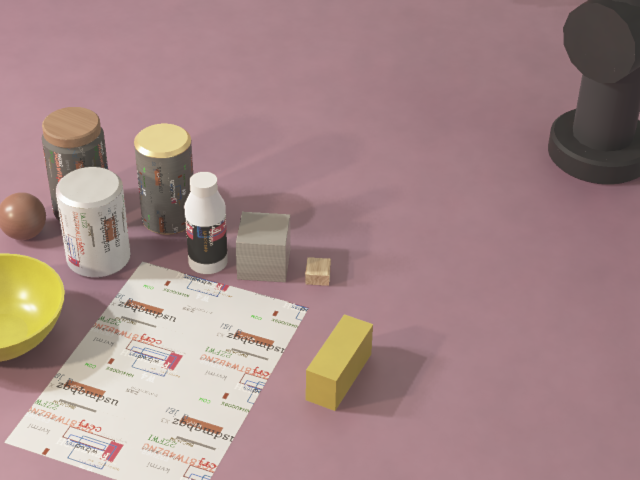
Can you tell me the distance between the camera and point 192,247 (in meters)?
1.400

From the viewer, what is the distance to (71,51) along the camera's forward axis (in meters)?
1.790

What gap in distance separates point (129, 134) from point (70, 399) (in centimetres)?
47.7

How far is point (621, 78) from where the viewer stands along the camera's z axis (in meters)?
1.456

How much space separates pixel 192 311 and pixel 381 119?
44.7 centimetres

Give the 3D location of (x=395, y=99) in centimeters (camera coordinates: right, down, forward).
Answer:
(10.5, -19.6, 170.6)

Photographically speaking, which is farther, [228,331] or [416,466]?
[228,331]

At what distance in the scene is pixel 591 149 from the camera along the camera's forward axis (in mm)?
1561

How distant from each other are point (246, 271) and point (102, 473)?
31.2 cm

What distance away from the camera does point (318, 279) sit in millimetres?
1400

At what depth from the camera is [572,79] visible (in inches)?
69.01

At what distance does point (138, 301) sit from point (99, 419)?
0.178m

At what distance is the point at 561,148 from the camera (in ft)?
5.140

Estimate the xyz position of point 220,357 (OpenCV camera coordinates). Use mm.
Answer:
(-107, 127, 1316)

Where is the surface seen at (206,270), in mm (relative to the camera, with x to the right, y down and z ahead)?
(-131, 35, 1415)

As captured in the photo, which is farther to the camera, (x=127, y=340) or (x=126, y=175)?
(x=126, y=175)

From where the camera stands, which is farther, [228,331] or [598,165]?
[598,165]

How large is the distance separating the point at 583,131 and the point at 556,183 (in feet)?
0.244

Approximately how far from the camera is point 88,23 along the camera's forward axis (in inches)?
72.92

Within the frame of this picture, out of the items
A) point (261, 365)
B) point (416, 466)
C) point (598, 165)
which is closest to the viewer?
point (416, 466)

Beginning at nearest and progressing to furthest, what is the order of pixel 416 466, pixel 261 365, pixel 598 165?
pixel 416 466
pixel 261 365
pixel 598 165

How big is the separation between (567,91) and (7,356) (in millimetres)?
882

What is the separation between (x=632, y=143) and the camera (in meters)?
1.573
